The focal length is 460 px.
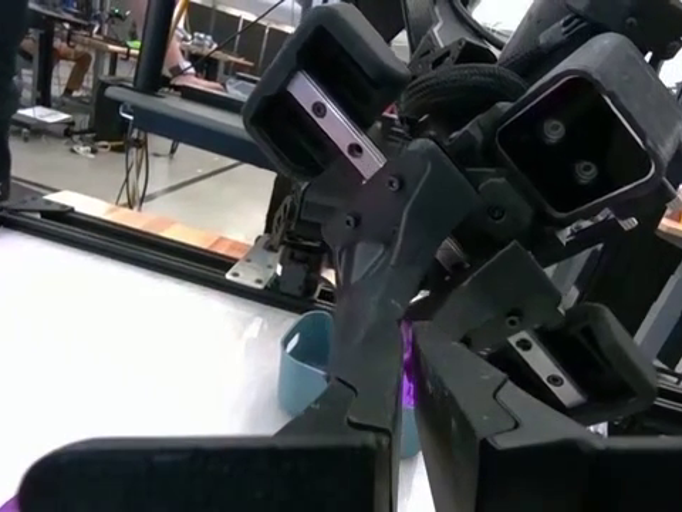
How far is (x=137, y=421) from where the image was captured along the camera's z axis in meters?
0.352

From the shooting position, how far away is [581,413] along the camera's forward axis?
0.176 meters

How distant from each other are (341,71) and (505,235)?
0.279ft

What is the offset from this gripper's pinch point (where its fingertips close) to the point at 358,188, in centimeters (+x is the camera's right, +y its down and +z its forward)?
(-0.9, -4.4, 5.6)

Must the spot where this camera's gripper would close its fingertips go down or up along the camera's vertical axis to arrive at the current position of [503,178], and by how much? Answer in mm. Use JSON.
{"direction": "up", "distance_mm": 49}

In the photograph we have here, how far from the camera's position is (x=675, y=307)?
1957 millimetres

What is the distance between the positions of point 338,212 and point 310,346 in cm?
30.1

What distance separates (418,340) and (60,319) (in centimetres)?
44.6

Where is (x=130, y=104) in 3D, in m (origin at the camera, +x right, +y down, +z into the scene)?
(-0.401, -0.288, 0.896)

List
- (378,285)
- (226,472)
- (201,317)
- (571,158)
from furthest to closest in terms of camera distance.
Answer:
(201,317) → (571,158) → (378,285) → (226,472)

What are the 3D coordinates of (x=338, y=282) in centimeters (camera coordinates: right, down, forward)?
(-0.1, 0.9, 16.2)

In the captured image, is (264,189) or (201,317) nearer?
(201,317)

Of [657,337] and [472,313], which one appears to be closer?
[472,313]

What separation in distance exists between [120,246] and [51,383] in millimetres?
252

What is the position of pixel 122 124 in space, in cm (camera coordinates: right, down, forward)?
(-43.8, -26.5, 94.9)

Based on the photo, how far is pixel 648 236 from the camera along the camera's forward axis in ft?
1.631

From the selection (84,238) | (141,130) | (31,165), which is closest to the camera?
(84,238)

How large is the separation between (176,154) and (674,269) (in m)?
3.789

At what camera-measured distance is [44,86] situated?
3996 mm

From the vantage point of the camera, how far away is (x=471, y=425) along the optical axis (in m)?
0.062

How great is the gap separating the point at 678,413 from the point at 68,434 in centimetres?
67.5

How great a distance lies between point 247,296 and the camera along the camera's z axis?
571mm

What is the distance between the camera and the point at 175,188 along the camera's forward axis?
339.1 cm

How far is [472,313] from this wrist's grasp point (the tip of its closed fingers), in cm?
4.9

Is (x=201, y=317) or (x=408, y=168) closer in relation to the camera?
(x=408, y=168)

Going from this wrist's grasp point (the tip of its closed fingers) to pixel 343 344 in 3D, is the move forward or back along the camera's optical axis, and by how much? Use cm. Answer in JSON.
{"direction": "forward", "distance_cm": 2.2}

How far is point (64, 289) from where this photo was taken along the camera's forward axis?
488 mm
